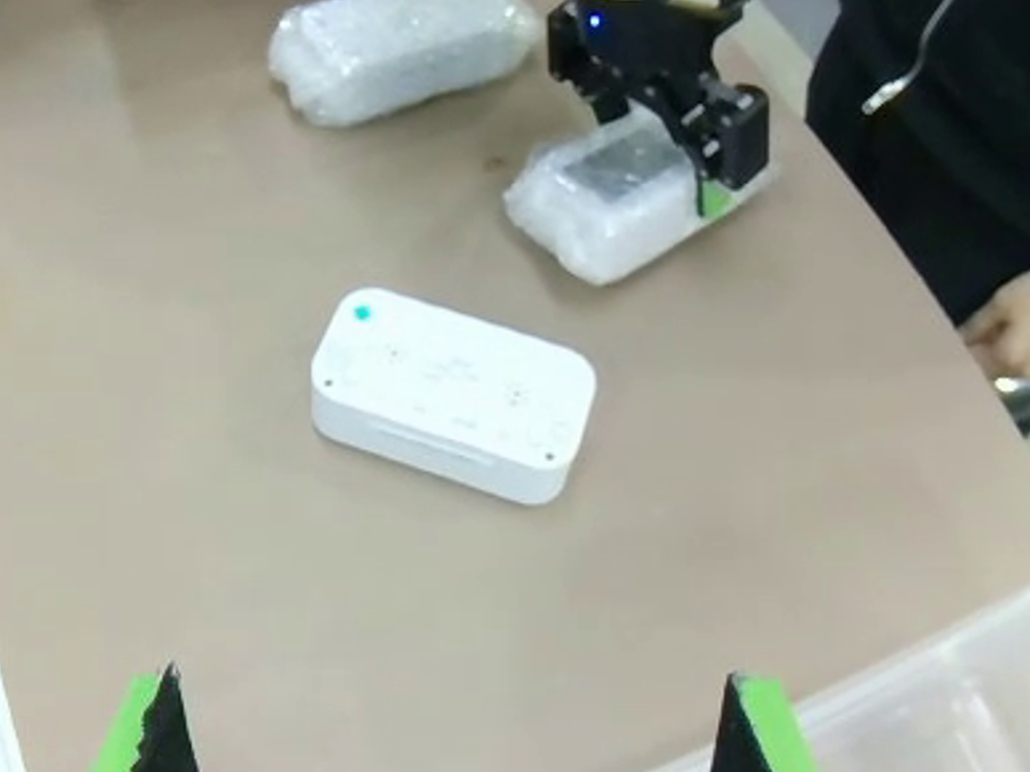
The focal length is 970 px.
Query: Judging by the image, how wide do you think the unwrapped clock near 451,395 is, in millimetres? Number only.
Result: 79
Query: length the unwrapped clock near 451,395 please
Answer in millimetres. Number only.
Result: 133
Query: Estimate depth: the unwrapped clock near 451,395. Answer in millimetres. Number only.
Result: 461
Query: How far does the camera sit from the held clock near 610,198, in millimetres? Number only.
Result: 511
